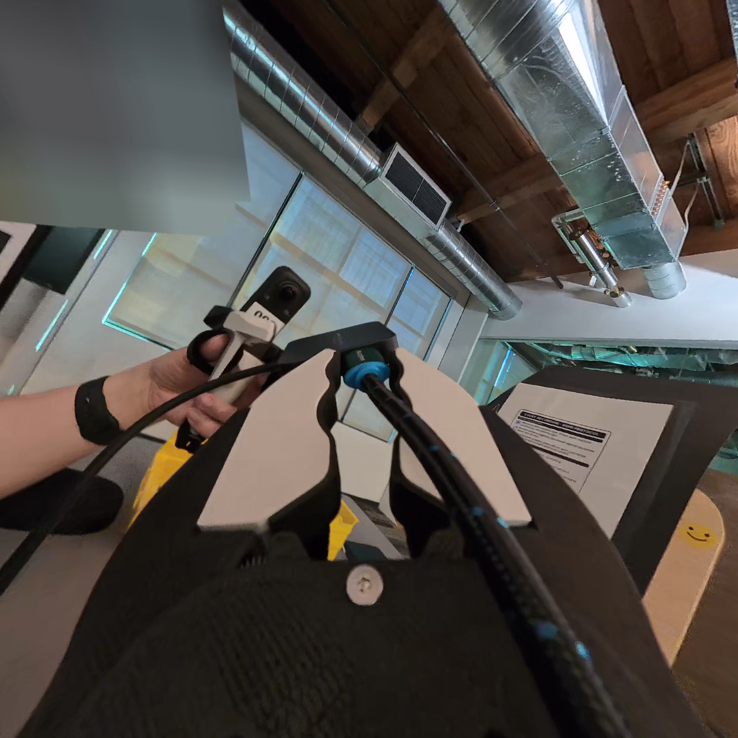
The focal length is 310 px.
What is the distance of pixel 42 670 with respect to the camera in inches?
8.85

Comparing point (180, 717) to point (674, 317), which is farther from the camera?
point (674, 317)

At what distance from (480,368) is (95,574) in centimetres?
395.8

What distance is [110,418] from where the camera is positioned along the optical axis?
0.274 metres

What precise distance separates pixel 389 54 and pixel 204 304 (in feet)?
7.949

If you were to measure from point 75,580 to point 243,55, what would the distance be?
2.865 m

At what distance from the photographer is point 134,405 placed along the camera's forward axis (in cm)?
28.2

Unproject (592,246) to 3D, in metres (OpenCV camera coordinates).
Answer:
(1.626, -0.894, 2.253)

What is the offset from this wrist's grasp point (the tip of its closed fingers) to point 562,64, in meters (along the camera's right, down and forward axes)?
(0.856, -1.342, 1.226)

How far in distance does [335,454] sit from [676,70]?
2.971 m

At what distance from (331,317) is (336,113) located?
1.685m

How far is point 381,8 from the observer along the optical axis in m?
2.083

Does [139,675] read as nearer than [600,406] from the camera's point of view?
Yes

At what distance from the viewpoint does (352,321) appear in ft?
11.230

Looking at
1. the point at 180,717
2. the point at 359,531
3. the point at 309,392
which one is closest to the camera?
the point at 180,717

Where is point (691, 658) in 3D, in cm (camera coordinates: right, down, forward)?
(194.9, 174.9, 187.0)

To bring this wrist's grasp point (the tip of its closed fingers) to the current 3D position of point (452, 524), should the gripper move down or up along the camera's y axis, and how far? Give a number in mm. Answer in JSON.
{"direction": "down", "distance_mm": 39}

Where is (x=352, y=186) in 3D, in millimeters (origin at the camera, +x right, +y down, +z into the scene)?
(-166, -1858, 3148)

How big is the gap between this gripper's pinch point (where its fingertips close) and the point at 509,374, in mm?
5143

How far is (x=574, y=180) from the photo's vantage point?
1.849m

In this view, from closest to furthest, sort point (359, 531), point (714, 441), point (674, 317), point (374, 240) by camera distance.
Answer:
point (714, 441)
point (359, 531)
point (674, 317)
point (374, 240)

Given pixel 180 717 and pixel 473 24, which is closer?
pixel 180 717

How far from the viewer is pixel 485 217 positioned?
338.2 centimetres

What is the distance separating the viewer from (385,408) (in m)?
0.100

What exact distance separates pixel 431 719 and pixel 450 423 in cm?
5.9

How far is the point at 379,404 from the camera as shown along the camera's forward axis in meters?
0.107

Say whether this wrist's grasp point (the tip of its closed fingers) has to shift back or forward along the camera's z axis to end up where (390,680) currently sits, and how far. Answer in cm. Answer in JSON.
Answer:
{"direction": "back", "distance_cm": 10.4}
